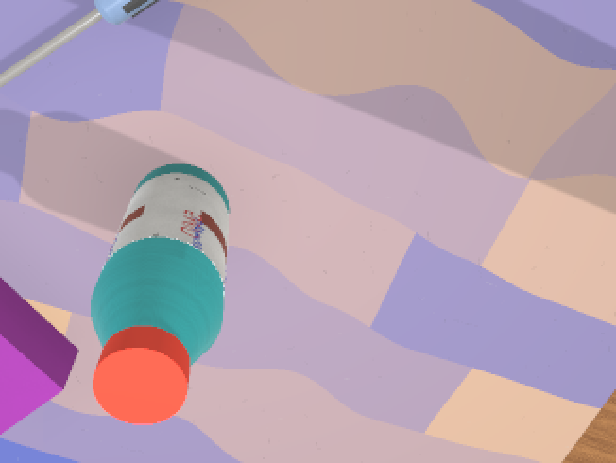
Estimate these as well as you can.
Operator: How far off is the bottle at (x=161, y=293) from whoever took this picture?
Robot: Along the camera's viewing axis, the bottle at (x=161, y=293) is 9.1 in out.
Operator: closer one? the point at (x=163, y=399) / the point at (x=172, y=458)
Robot: Between the point at (x=163, y=399) and the point at (x=172, y=458), the one more in the foreground is the point at (x=163, y=399).
Operator: Estimate depth: the point at (x=514, y=195).
Robot: From the viewpoint of this photo, the point at (x=514, y=195) is 14.2 in away.
Operator: How far from the point at (x=163, y=399) is the bottle at (x=161, y=293)?
Robot: Going straight from the bottle at (x=161, y=293) to the point at (x=163, y=399) covers 1.5 in.
Operator: What depth would a depth sensor at the camera report for the point at (x=547, y=46)?
Robot: The point at (x=547, y=46) is at a depth of 13.0 in.
